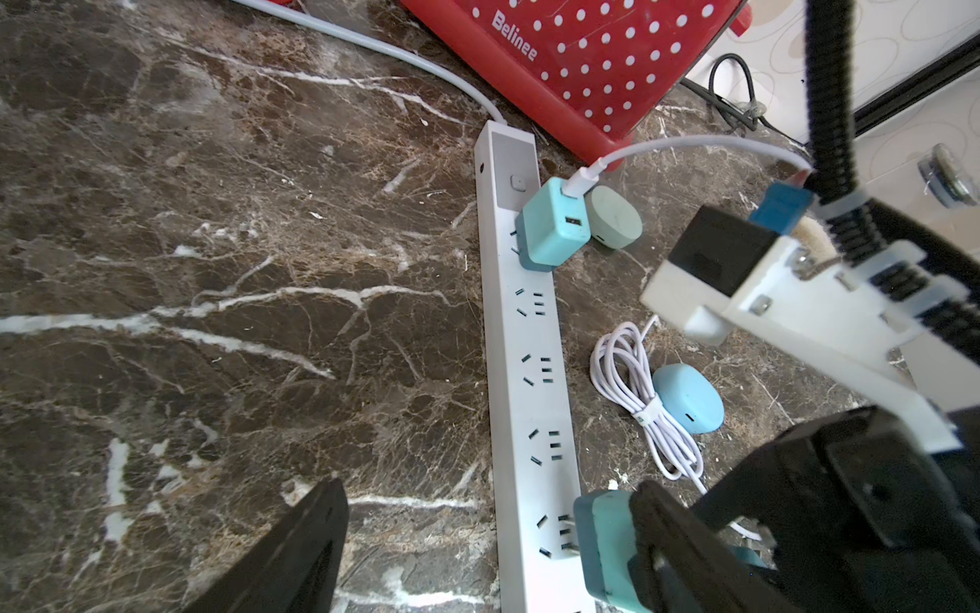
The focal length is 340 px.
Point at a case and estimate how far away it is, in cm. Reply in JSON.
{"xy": [688, 398], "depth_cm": 26.9}
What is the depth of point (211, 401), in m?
0.169
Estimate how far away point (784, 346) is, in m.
0.111
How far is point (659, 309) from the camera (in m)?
0.145
